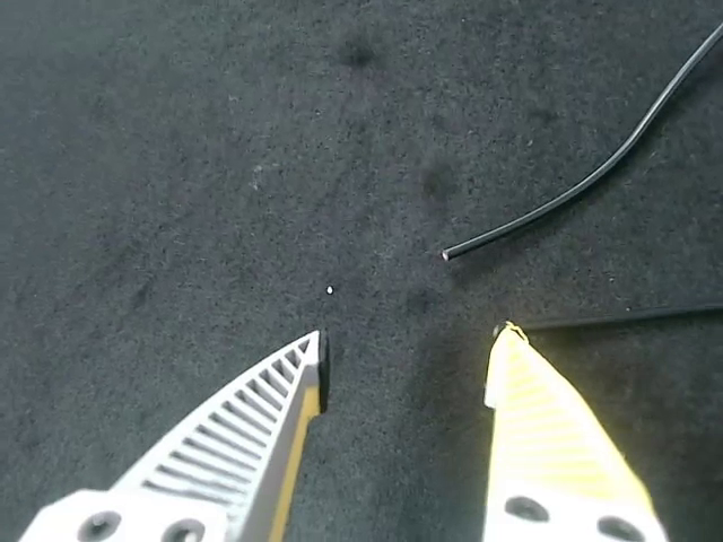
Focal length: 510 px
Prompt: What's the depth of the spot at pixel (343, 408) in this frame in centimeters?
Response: 15.8

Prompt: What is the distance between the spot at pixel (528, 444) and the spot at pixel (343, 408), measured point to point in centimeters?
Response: 7.6

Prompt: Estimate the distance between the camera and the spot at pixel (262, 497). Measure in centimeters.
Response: 8.7

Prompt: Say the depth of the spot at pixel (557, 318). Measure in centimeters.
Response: 15.0

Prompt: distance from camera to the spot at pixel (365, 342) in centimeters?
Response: 16.2

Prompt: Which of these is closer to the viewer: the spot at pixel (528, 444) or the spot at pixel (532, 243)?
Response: spot at pixel (528, 444)

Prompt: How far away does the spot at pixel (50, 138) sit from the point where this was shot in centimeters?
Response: 22.4

